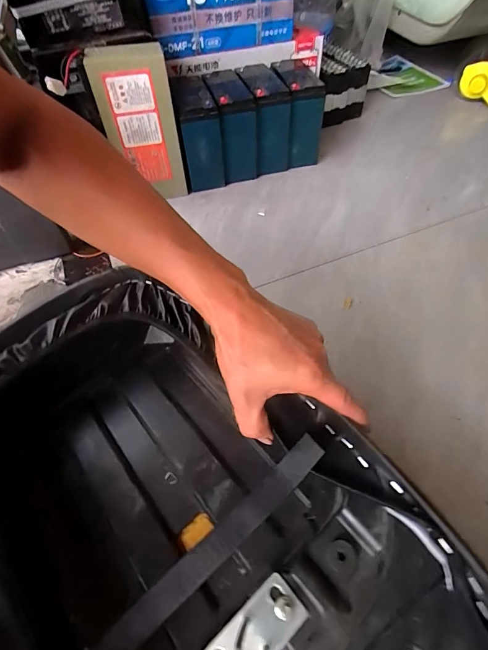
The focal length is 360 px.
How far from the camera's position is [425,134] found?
966mm

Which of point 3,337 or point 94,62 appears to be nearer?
point 3,337

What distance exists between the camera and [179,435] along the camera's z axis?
1.151 feet

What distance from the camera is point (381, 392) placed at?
50.7cm

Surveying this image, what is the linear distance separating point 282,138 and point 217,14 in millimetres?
277

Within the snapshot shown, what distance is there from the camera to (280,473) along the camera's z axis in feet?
0.924

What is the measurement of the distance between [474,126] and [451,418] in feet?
3.160

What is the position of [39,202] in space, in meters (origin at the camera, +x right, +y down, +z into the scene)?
(-0.164, -0.099, 0.292)

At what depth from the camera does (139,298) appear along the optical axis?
37.9cm

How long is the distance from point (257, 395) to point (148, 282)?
19.0cm

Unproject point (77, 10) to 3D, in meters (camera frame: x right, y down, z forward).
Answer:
(-0.280, -0.532, 0.596)

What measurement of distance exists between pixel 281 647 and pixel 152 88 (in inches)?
28.98

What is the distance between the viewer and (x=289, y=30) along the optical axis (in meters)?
0.784

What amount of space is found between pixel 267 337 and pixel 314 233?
0.470 m

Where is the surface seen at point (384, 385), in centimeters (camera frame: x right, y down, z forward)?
(20.0, 8.5, 51.1)

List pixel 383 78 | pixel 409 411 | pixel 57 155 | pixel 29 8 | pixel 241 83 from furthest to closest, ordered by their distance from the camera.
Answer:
pixel 383 78
pixel 241 83
pixel 29 8
pixel 409 411
pixel 57 155

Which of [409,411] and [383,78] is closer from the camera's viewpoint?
[409,411]

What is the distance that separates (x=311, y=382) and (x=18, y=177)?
0.897 feet

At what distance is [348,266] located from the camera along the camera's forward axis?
0.633m

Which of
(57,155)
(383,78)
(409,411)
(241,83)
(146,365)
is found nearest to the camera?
(57,155)

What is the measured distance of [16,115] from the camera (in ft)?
0.790

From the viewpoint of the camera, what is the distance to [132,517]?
314 millimetres

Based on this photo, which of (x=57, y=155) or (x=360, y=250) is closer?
(x=57, y=155)
